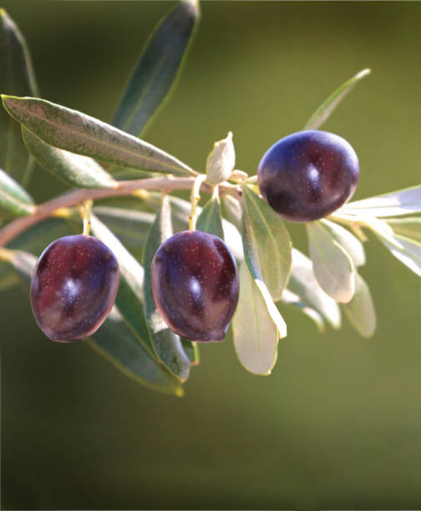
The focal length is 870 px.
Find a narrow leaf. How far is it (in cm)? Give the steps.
Position in the image: (153, 318)
Edges: (163, 199), (173, 373)
Span in the image = √((173 − 163)² + (373 − 199)²) = 174 px
True span ≈ 3.9 cm
Depth = focal length × true span / span in the image = 870 × 3.9 / 174 = 19.5 cm
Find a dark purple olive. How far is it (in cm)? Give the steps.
Position in the image: (195, 285)
Edges: (185, 230), (205, 340)
Span in the image = √((205 − 185)² + (340 − 230)²) = 112 px
True span ≈ 2.2 cm
Depth = focal length × true span / span in the image = 870 × 2.2 / 112 = 17.1 cm
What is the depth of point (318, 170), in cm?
18.2
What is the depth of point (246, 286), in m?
0.196
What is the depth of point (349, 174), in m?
0.186
